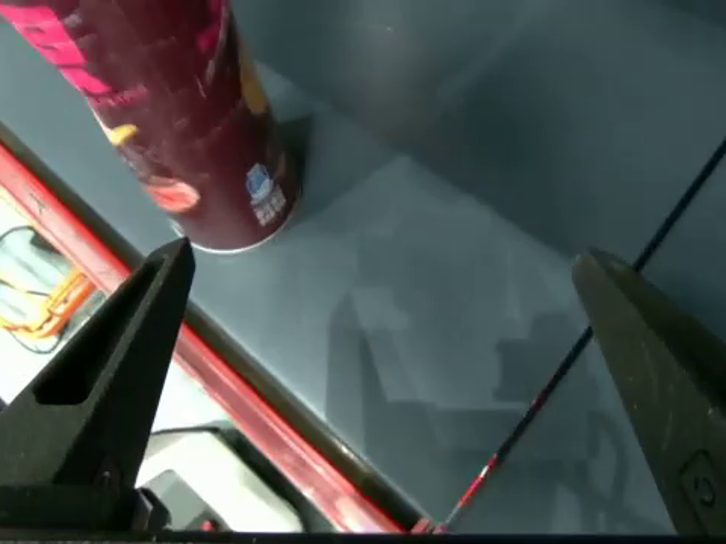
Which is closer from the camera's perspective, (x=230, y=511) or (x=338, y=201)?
(x=338, y=201)

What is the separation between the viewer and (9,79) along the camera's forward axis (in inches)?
11.78

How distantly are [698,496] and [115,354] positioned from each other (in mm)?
97

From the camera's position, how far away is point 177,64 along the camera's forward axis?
0.444 feet

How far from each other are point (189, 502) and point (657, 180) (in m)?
0.872

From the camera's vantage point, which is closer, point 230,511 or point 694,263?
point 694,263

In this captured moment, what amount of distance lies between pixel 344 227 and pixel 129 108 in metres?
0.118

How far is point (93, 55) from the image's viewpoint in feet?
0.404

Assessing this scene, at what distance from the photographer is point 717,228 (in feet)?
0.749

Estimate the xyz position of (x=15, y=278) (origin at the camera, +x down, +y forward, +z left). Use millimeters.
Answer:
(17, 1225, 875)

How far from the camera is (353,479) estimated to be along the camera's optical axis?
19.8 centimetres

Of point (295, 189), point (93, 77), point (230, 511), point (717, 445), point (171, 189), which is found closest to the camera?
point (717, 445)

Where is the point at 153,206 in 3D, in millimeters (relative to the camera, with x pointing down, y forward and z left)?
(-34, 253, 108)

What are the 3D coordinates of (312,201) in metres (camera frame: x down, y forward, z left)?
(-0.035, 0.247, 0.025)

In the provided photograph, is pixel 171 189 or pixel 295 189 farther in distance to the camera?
pixel 295 189

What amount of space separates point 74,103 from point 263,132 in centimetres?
17.1

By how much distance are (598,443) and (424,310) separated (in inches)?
3.36

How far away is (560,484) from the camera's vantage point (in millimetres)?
189

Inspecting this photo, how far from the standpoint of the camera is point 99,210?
25.4 centimetres

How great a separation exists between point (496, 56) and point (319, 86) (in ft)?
0.331

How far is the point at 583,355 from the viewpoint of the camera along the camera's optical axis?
0.682 feet

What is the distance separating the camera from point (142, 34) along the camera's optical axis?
0.405 ft

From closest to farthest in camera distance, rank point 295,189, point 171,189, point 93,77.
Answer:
point 93,77 < point 171,189 < point 295,189
